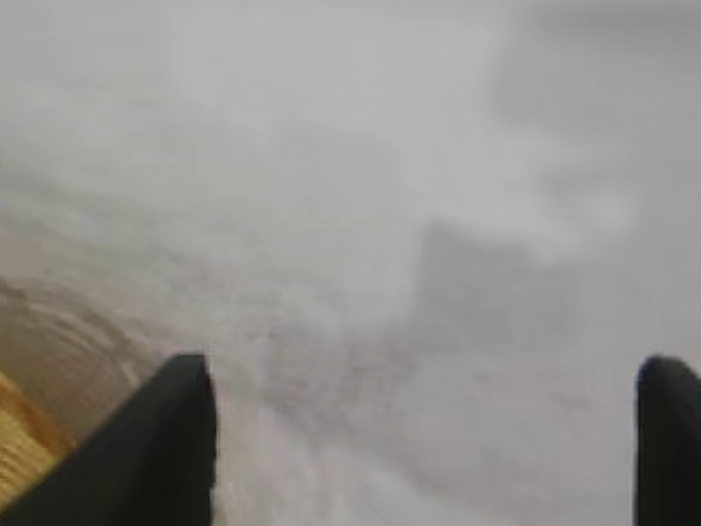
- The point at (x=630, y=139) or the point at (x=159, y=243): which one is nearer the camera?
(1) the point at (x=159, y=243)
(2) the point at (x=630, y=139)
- 2
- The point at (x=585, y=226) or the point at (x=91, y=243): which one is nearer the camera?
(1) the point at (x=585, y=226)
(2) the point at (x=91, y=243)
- 1
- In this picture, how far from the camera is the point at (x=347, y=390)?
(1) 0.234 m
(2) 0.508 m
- 1
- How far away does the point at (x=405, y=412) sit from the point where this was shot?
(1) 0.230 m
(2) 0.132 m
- 1
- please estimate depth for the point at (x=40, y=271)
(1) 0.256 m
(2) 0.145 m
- 1
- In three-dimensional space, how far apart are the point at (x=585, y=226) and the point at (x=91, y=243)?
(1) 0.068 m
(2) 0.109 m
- 2
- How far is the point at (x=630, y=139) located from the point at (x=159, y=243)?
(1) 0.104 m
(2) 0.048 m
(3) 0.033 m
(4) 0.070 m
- 1
